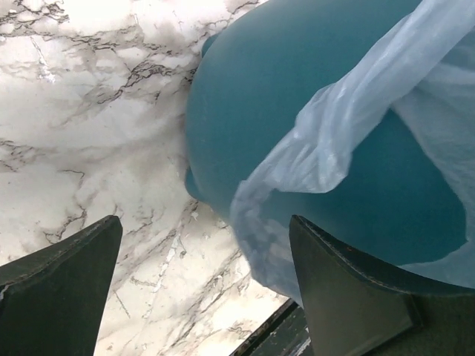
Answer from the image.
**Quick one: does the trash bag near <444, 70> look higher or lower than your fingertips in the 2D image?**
higher

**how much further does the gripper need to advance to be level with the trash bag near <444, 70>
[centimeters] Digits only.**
0.5

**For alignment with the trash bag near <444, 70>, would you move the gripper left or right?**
right

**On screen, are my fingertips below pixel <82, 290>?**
no

